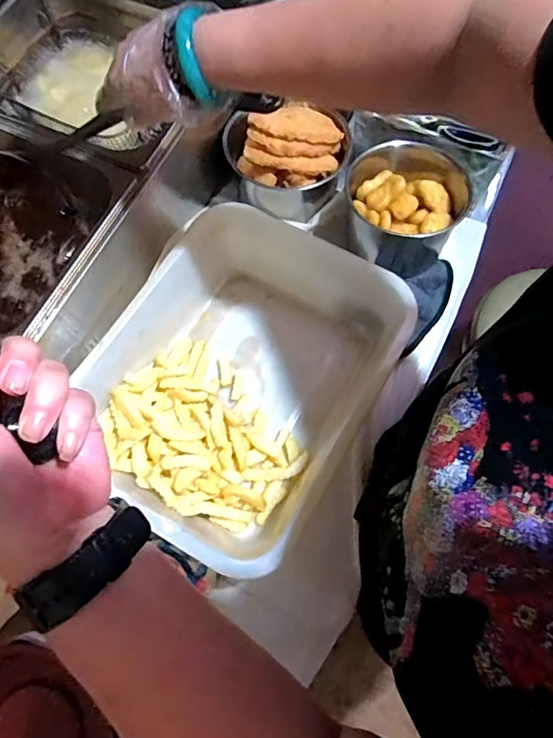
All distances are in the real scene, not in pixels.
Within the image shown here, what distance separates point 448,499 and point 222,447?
1.082 feet

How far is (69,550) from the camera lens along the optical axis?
0.717ft

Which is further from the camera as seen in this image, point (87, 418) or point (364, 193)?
point (364, 193)

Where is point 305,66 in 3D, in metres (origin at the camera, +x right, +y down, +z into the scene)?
(0.021, -0.217, 0.348)

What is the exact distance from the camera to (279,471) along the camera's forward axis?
1.844 ft

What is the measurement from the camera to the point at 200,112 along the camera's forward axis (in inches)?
15.87

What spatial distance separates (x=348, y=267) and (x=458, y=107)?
27.5cm

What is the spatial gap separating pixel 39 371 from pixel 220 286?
17.62 inches

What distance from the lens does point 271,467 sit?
565 millimetres

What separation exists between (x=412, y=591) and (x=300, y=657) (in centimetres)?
29.8

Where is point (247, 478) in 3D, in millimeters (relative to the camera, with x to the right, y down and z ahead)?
(-33, 128, 565)

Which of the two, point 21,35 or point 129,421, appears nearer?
point 129,421

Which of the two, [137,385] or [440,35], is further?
[137,385]

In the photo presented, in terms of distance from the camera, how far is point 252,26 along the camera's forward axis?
356 mm

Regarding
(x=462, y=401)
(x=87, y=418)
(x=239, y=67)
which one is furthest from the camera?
(x=239, y=67)

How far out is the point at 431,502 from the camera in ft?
0.854

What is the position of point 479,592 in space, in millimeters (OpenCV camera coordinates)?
(87, 96, 209)

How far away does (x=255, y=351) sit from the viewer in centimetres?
64.2

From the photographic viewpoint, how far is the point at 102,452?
9.78 inches

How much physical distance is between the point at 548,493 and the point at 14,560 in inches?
9.49

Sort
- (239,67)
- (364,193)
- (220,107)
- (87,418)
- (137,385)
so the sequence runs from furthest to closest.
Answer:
(364,193) > (137,385) > (220,107) > (239,67) > (87,418)

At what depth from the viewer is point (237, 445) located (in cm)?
55.8

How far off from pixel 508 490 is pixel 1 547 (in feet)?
0.766
